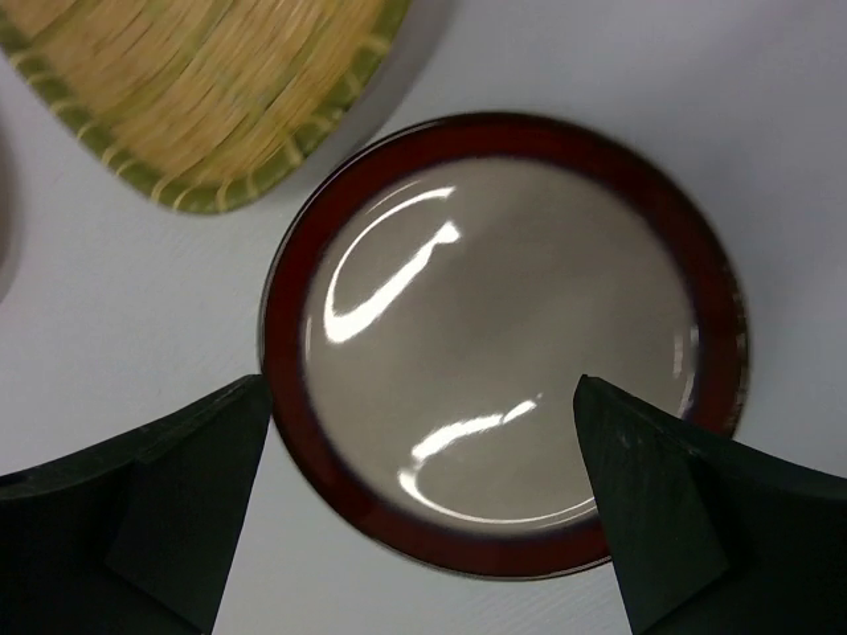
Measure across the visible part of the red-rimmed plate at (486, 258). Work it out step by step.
Real span ≈ 20.1 cm
Opposite edges: (330, 505), (660, 174)
Span in the image = √((660 - 330)² + (505 - 174)²) = 467 px
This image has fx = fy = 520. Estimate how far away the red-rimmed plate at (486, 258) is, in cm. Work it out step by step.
Distance = focal length × real span / span in the image = 520 × 20.1 / 467 = 22.4 cm
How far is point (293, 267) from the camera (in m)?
0.227
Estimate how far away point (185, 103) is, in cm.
21.5
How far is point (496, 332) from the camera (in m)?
0.229
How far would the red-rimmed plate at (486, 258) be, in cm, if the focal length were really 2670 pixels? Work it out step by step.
Distance = focal length × real span / span in the image = 2670 × 20.1 / 467 = 114.9 cm
